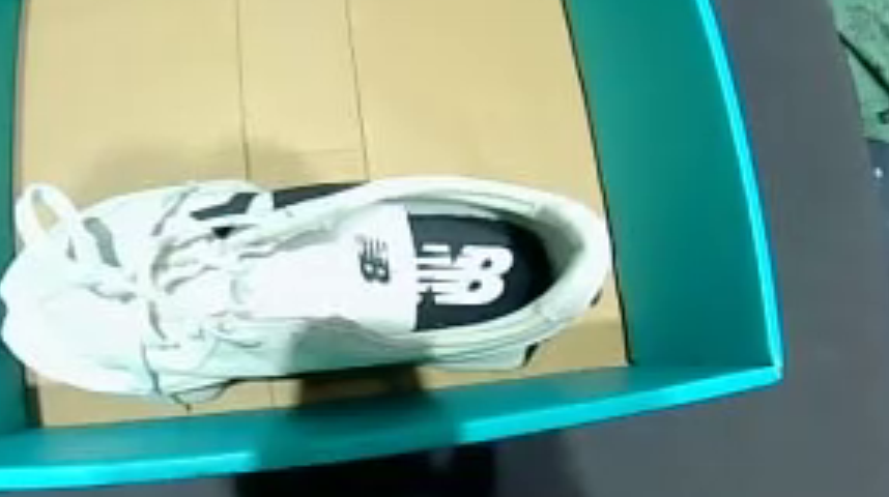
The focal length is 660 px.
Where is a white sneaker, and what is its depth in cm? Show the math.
Position in the image: (178, 293)
Endpoints: (301, 191), (307, 371)
Apparent span = sqrt((307 - 301)^2 + (371 - 191)^2) = 180 px
Real span: about 7.4 cm
Distance from the camera = focal length * real span / apparent span = 660 * 7.4 / 180 = 27.1 cm
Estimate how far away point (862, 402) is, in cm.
43.5
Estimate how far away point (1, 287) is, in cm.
27.2
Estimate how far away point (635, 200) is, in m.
0.355
